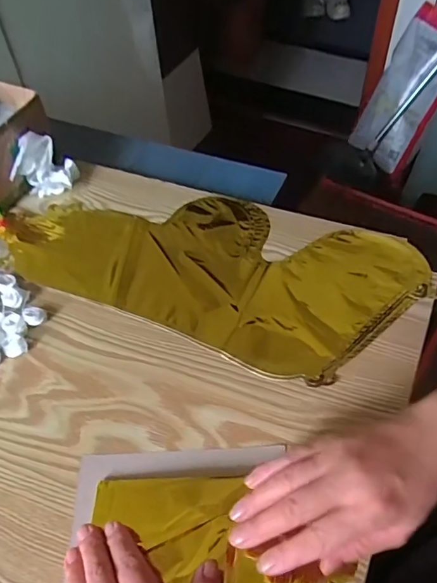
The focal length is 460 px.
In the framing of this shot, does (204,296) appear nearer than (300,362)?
No

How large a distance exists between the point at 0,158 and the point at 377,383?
461mm

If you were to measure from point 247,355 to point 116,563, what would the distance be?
213 millimetres

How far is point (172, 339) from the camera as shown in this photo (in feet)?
1.438

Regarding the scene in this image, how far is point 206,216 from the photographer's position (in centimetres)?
56.2

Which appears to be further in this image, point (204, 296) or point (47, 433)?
point (204, 296)

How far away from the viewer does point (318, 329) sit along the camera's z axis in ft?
1.433

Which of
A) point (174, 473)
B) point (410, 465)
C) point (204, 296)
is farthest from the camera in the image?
point (204, 296)

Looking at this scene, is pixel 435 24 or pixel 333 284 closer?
pixel 333 284

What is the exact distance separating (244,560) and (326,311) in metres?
0.256

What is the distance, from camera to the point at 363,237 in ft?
1.715

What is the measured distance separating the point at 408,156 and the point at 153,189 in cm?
148.0

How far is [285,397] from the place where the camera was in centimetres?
38.5

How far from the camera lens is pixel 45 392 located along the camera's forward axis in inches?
15.93

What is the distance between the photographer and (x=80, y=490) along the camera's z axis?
1.094 feet

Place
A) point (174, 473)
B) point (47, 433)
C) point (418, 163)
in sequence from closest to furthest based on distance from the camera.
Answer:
point (174, 473), point (47, 433), point (418, 163)

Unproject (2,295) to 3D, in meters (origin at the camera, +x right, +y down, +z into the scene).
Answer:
(-0.207, 0.014, 0.477)

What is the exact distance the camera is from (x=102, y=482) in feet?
1.088

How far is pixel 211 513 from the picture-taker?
0.984ft

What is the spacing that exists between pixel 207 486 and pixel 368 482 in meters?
0.125

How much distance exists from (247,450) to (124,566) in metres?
0.131

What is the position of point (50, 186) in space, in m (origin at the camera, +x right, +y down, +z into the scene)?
(-0.188, -0.103, 0.596)

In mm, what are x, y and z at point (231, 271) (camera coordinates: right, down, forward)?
(15, -12, 489)
